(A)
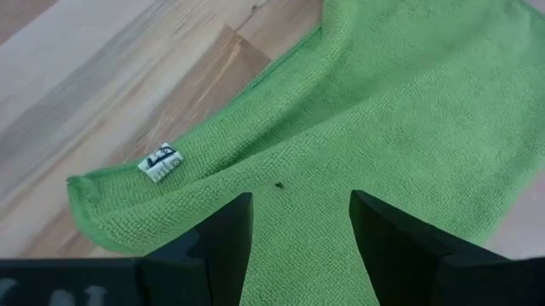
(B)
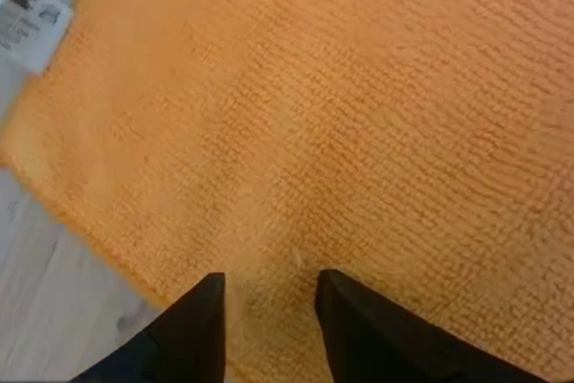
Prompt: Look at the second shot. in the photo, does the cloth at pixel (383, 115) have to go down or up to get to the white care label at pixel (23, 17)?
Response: Up

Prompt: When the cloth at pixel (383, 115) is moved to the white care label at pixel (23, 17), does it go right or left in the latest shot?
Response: Left

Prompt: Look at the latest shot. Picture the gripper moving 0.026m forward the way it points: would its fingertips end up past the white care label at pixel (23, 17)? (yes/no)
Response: No

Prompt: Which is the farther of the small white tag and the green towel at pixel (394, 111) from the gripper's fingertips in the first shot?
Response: The green towel

